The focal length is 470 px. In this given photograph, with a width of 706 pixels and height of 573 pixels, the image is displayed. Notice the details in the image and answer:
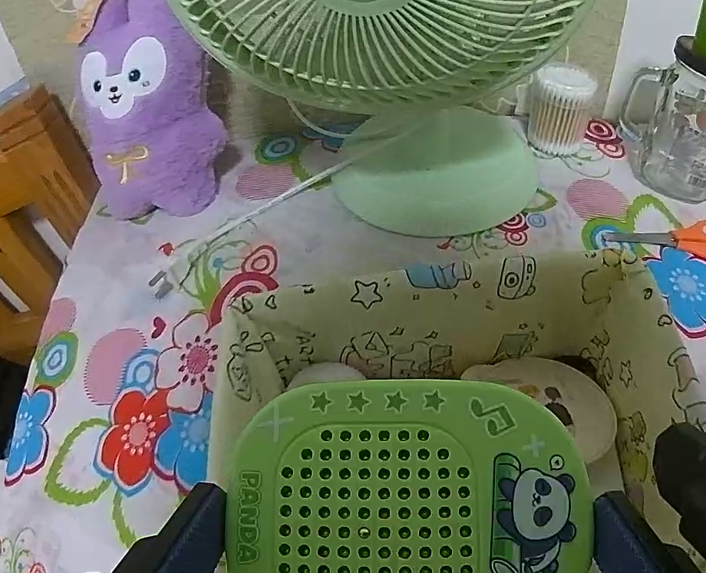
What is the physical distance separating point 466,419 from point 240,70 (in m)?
0.234

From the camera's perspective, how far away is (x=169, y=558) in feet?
0.253

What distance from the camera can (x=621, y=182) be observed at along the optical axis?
0.369 metres

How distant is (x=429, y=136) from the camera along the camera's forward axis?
35.6 centimetres

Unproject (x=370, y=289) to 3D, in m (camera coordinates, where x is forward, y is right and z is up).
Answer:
(0.202, 0.007, -0.001)

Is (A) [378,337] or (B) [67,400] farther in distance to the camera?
(B) [67,400]

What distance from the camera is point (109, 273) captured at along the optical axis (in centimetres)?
38.2

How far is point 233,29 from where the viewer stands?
0.206 meters

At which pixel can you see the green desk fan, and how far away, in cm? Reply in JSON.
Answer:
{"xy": [395, 16], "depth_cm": 18.8}

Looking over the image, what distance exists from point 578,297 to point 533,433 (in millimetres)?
121

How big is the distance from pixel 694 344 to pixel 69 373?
1.529ft

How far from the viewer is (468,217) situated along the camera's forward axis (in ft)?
1.136

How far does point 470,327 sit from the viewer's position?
0.718ft

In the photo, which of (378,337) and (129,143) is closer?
(378,337)

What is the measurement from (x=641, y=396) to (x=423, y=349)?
0.109m

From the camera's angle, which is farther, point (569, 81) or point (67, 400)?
point (569, 81)

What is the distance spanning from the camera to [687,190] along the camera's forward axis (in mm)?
335

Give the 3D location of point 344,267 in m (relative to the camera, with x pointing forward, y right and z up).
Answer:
(0.342, -0.006, 0.014)
